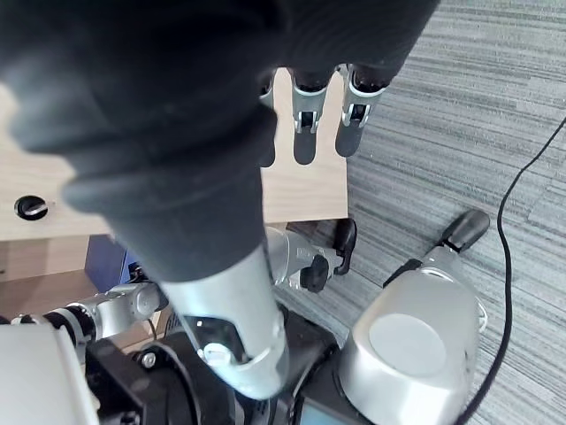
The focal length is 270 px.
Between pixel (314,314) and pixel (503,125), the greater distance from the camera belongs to pixel (314,314).
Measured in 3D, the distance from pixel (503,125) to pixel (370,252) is 44.4 cm.
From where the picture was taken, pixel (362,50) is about 6.1 cm away.
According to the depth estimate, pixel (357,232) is 82.8 cm from the camera.
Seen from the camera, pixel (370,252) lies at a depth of 80.4 cm.
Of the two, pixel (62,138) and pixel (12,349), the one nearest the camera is pixel (62,138).
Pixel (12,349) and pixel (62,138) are 15.5 cm apart.
